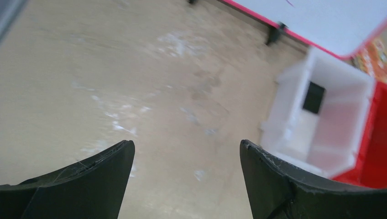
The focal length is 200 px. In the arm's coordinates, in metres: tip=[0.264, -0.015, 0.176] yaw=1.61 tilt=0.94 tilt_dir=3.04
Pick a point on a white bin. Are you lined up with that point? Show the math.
White bin: at (292, 118)
Spot straight below the gripper: (170, 137)
Offset right in the picture ≈ 0.159 m
Offset up in the picture ≈ 0.027 m
Picture right, in the arm's axes = (cos(yaw), sin(yaw)) = (cos(1.61), sin(1.61)) = (-0.039, 0.999)
Picture up, in the arm's axes = (-sin(yaw), cos(yaw)) = (-0.999, -0.039)
Move = offset right · picture right + offset up · picture up = 0.159 · (-0.039, 0.999) + 0.027 · (-0.999, -0.039) = (-0.033, 0.158) m
New position = tip + move = (0.264, -0.015) + (-0.033, 0.158) = (0.231, 0.143) m
Length of the move = √((-0.033)² + 0.158²) = 0.161 m
Lined up (within 0.02 m)? 0.161 ≥ 0.02, so no
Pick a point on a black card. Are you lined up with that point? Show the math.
Black card: at (314, 97)
Spot straight below the gripper: (170, 137)
Offset right in the picture ≈ 0.264 m
Offset up in the picture ≈ 0.072 m
Picture right, in the arm's axes = (cos(yaw), sin(yaw)) = (cos(1.61), sin(1.61)) = (-0.039, 0.999)
Picture up, in the arm's axes = (-sin(yaw), cos(yaw)) = (-0.999, -0.039)
Move = offset right · picture right + offset up · picture up = 0.264 · (-0.039, 0.999) + 0.072 · (-0.999, -0.039) = (-0.082, 0.261) m
New position = tip + move = (0.264, -0.015) + (-0.082, 0.261) = (0.182, 0.246) m
Length of the move = √((-0.082)² + 0.261²) = 0.274 m
Lined up (within 0.02 m)? 0.274 ≥ 0.02, so no
